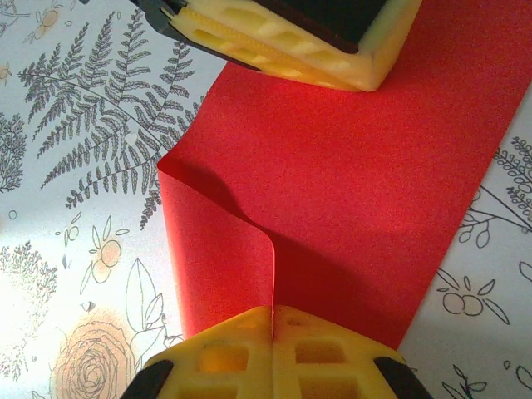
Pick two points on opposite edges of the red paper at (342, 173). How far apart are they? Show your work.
Real size ≈ 10.7 cm
Edge pixels: (160, 173), (484, 173)
Size in pixels = 484 - 160 = 324 px
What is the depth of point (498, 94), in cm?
8.9
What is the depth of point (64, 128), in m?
0.158
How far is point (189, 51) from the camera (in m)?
0.139
